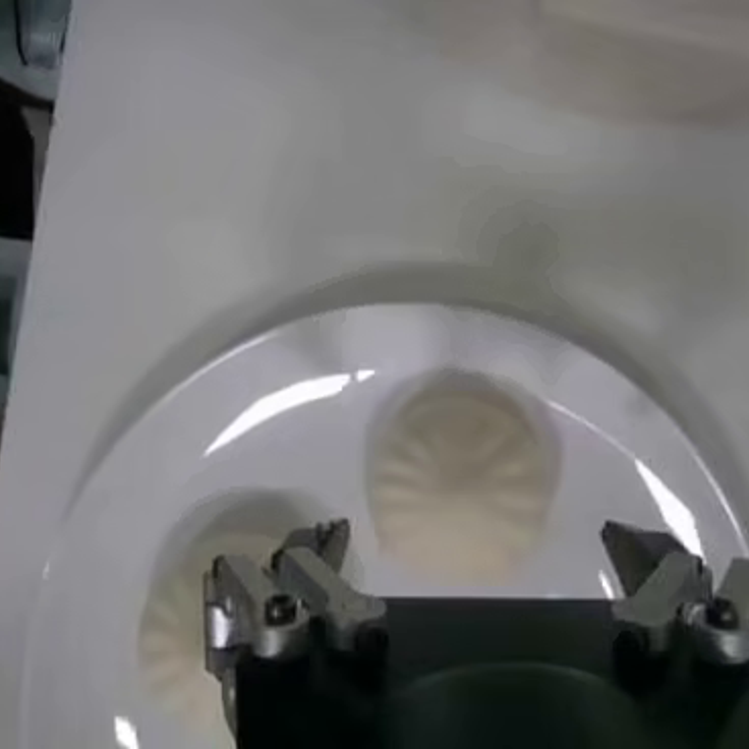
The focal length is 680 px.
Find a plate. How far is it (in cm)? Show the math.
Pixel: (239, 465)
Opposite edges: (35, 612), (647, 397)
Size in pixels = √((647 − 35)² + (612 − 397)²) = 649 px
True size ≈ 27.1 cm
Depth = focal length × true size ÷ size in pixels = 680 × 27.1 ÷ 649 = 28.4 cm
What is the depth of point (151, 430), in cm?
28.0
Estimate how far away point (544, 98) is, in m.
0.326
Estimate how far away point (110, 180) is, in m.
0.314
